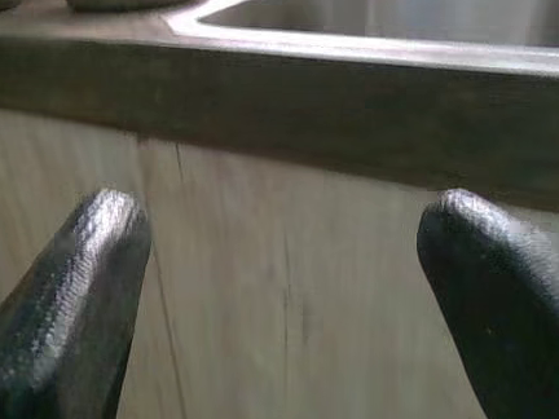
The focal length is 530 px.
> Tell me which of the spot at pixel (x=127, y=85) and the spot at pixel (x=282, y=118) sits nearer to the lens.
The spot at pixel (x=282, y=118)
> Calculate the distance from the spot at pixel (x=475, y=343) to the spot at pixel (x=308, y=223).
0.330 m
> Which is nearest the camera out of the spot at pixel (x=308, y=223) and the spot at pixel (x=42, y=279)?
The spot at pixel (x=42, y=279)
> From the camera, how far is the spot at pixel (x=475, y=343)?
0.088 m
> Tell me the distance from the viewpoint to the spot at pixel (x=87, y=113).
0.459 m
